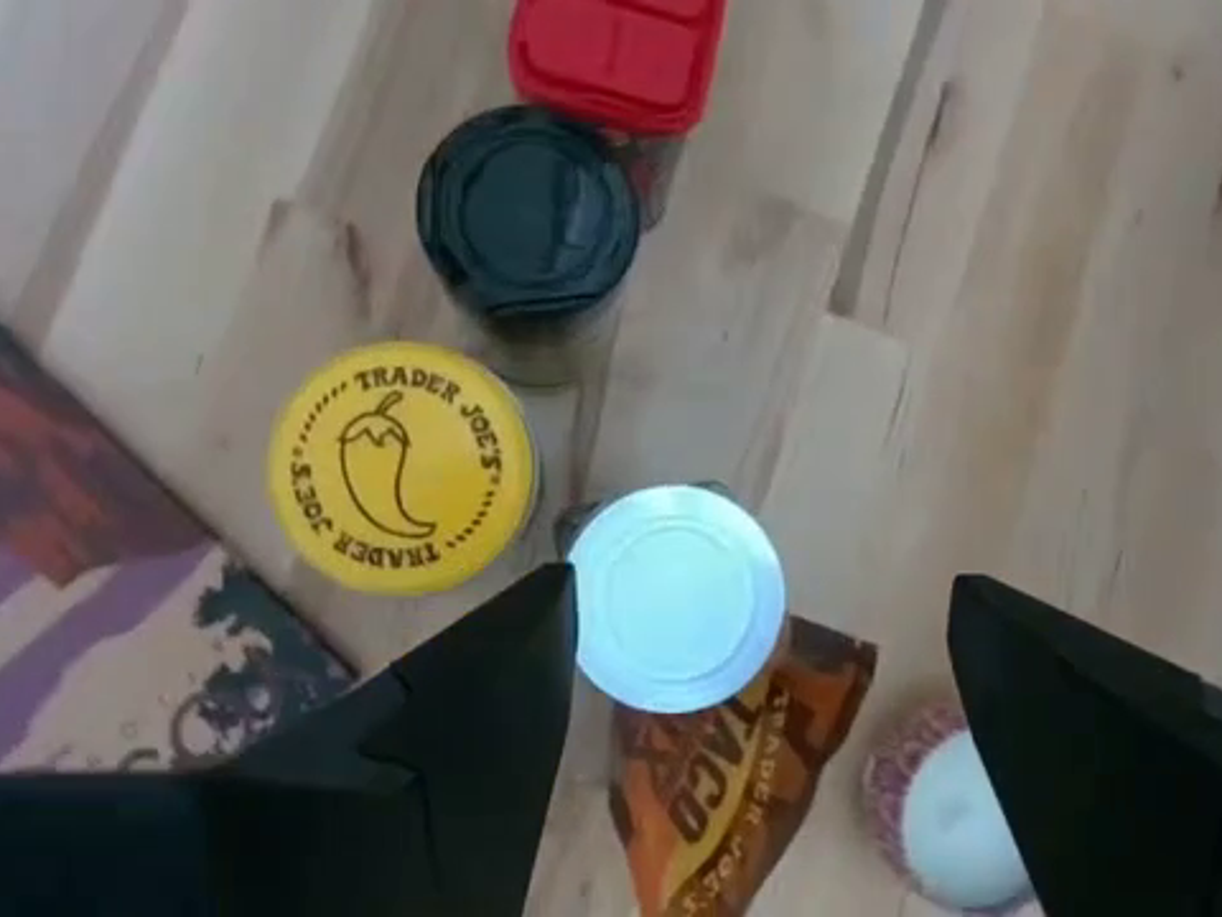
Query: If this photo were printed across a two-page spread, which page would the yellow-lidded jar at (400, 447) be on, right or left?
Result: left
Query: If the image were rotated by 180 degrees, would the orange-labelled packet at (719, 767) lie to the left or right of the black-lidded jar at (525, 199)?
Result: left
